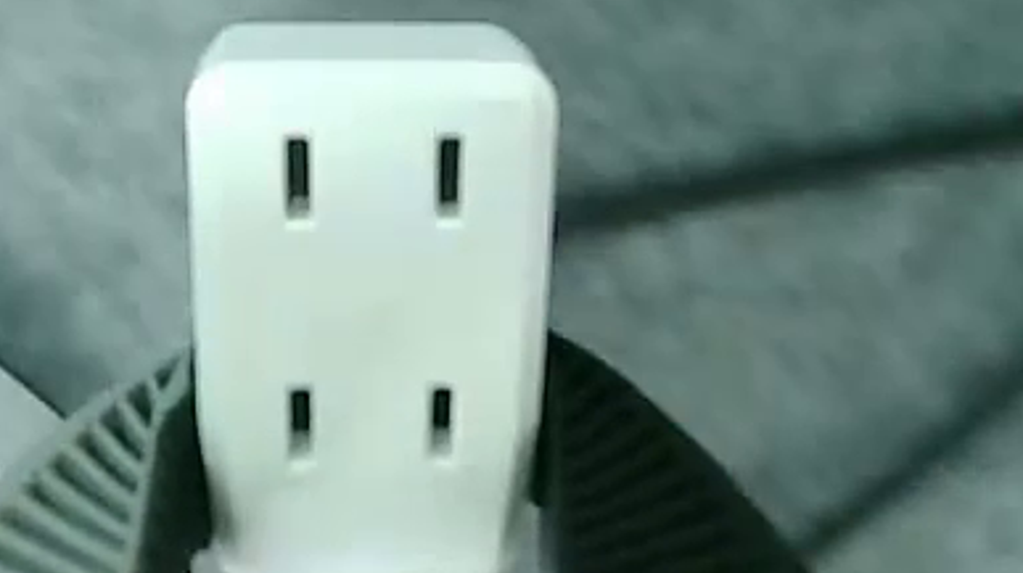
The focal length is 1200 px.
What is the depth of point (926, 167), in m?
0.147
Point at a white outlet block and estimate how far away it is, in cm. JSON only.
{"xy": [371, 302], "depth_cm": 10.4}
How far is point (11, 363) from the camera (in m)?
0.166
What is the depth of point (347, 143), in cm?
9.9
